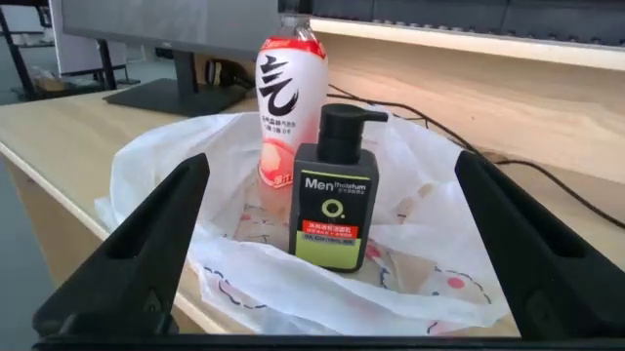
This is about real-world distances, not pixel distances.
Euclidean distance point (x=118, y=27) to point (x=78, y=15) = 108 mm
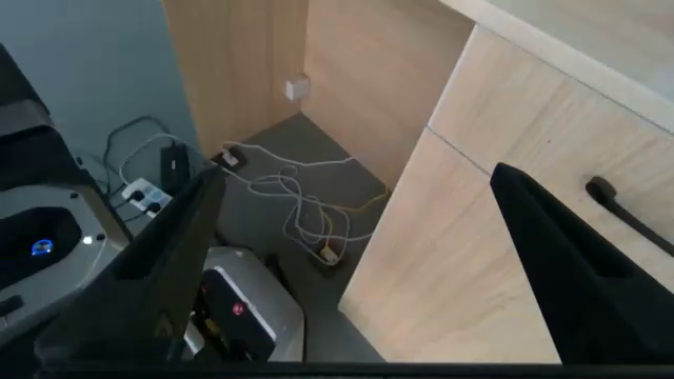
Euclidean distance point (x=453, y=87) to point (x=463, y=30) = 445 mm
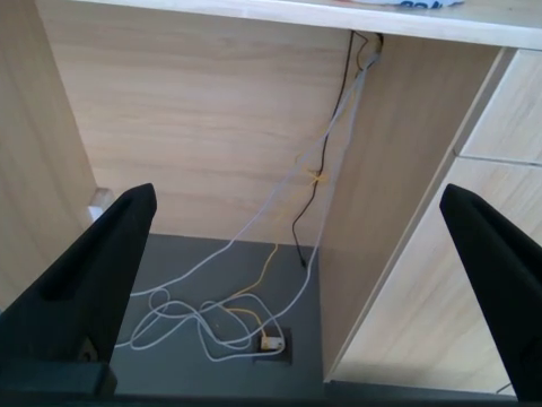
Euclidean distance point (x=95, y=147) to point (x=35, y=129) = 209 mm
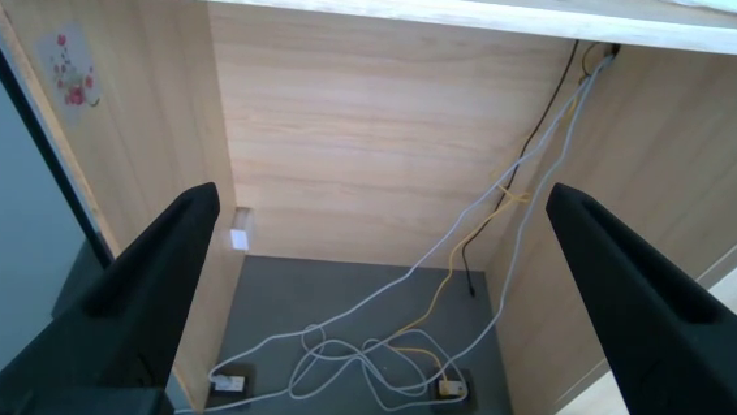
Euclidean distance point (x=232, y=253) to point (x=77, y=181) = 643 mm
